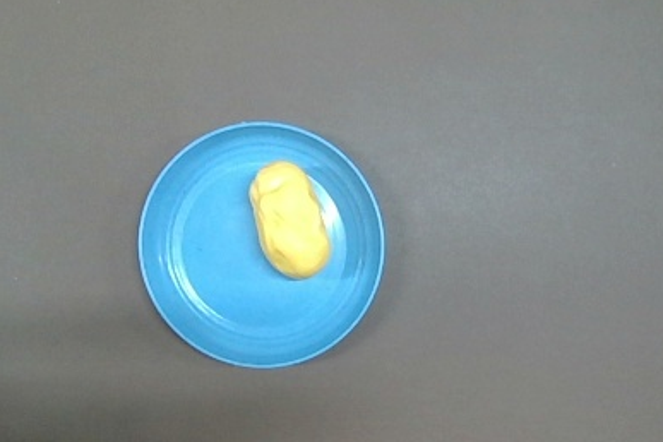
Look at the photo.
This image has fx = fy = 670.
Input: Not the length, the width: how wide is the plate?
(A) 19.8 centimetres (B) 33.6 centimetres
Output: (A)
